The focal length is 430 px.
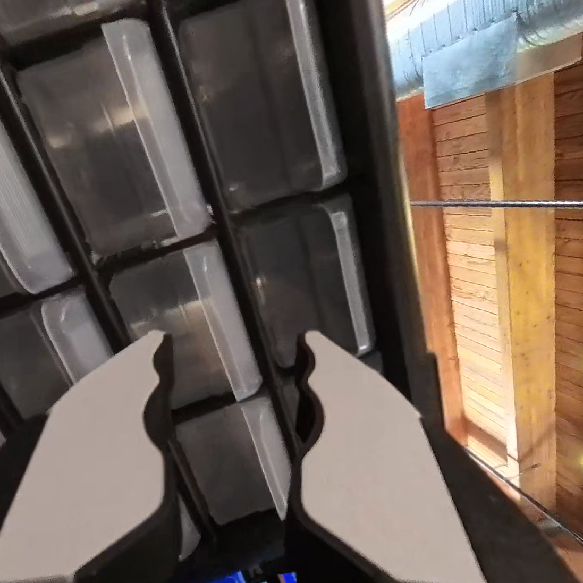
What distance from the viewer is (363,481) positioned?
0.245ft

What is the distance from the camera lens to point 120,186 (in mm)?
132

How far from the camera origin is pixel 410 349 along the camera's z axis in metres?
0.160

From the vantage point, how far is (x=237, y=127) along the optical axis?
140 mm

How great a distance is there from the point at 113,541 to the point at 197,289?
8.6 centimetres

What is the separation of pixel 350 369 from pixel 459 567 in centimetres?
5.3

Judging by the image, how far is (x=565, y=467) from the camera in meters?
3.944

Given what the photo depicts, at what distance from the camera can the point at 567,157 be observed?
10.588 feet

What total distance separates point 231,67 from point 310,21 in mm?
24

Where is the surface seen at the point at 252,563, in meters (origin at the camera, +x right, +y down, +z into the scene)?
(-0.016, 0.113, 0.159)

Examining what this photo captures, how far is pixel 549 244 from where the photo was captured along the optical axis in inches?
136.62

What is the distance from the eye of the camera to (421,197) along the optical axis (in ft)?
14.721

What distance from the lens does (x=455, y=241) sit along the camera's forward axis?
4520mm

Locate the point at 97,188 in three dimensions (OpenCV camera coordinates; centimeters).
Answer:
(-5.9, -3.0, 13.0)

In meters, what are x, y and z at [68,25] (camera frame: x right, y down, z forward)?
(-0.059, -0.068, 0.120)
